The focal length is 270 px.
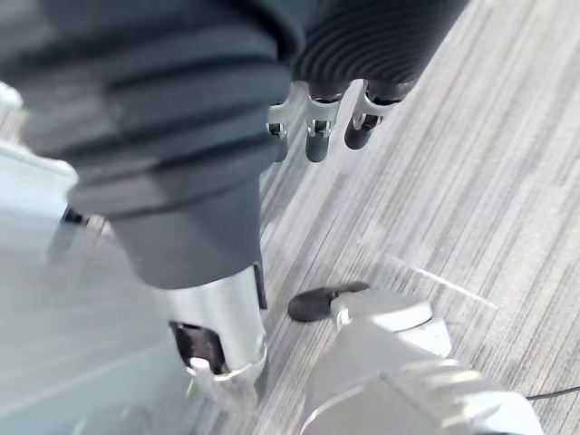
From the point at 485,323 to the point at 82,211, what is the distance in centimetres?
68.3

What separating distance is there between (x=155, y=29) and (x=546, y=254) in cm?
73.4

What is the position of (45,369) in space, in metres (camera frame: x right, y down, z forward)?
(-0.204, 0.121, 0.230)

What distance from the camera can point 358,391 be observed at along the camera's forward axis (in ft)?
0.765

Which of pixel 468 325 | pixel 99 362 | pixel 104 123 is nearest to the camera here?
pixel 104 123

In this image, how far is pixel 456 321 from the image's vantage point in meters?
0.549

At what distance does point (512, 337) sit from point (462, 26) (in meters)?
0.682

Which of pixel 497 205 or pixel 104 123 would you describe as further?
pixel 497 205

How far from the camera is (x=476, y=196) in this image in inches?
22.45

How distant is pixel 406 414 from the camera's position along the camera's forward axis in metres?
0.196

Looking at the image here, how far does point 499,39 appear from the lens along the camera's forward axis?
1.964 feet

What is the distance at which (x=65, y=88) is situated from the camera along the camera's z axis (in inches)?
1.29

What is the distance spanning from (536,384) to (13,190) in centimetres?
109.3

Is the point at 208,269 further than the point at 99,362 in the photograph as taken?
No

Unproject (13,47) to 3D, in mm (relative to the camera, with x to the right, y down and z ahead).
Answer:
(-29, -19, 28)

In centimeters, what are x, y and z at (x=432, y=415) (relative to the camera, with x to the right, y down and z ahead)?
(10.2, 12.9, 18.7)

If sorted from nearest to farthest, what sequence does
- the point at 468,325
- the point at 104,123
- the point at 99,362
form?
the point at 104,123
the point at 99,362
the point at 468,325

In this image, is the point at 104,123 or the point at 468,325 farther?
the point at 468,325

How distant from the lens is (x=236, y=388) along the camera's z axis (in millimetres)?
69

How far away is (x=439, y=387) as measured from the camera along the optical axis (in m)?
0.209

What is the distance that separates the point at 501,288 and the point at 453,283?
0.284 feet

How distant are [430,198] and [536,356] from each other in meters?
0.359

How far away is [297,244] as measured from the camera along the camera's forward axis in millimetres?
635
